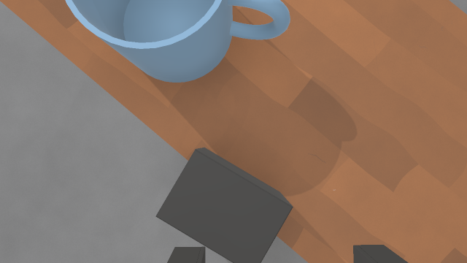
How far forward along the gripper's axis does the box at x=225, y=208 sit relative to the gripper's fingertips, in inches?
1.4 in
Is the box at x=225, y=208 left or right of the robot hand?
Left
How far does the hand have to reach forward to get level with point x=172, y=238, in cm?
8.9 cm
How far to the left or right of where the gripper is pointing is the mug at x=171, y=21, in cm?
6.8 cm left
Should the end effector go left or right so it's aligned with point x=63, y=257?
Left
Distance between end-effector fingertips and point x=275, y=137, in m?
0.107 m
